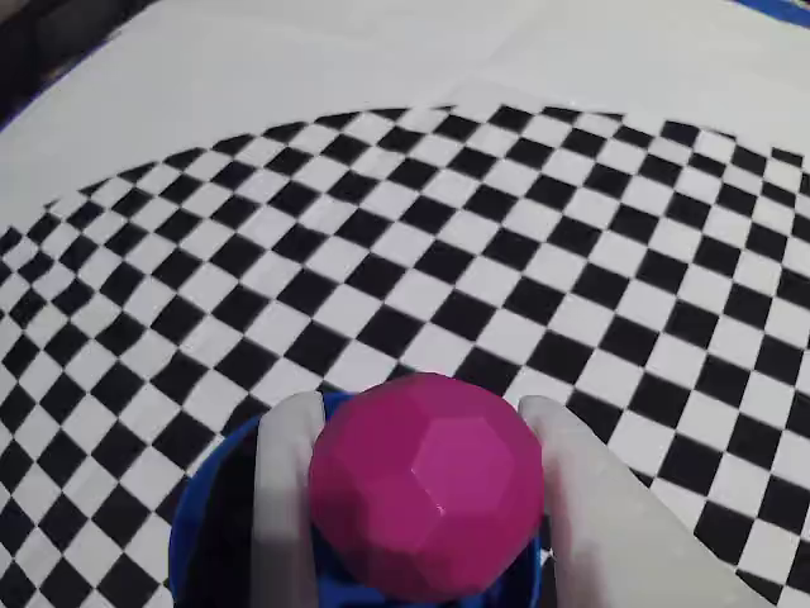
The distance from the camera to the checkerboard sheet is 0.281 meters.
